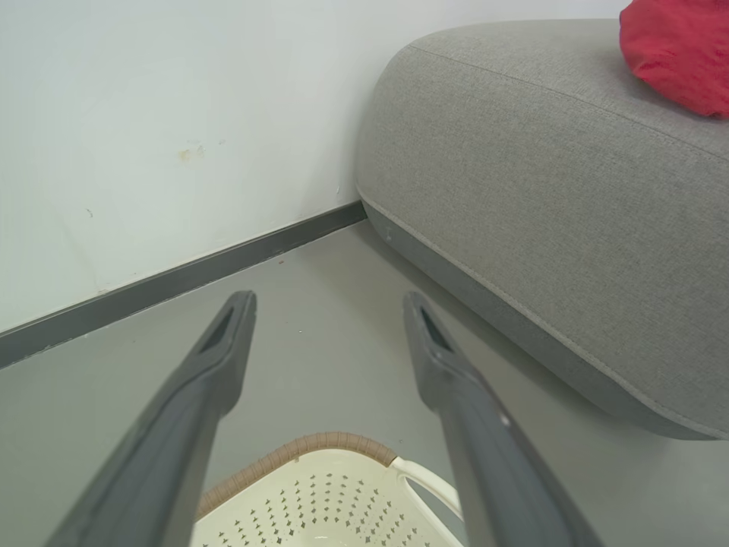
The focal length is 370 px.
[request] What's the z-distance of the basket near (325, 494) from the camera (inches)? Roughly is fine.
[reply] 12in
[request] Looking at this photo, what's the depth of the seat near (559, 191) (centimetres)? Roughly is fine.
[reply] 38cm
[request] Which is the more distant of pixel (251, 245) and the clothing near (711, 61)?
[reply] pixel (251, 245)
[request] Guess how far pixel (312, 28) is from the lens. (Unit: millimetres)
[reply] 463mm
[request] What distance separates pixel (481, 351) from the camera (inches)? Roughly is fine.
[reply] 22in
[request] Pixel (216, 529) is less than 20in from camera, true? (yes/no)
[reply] yes
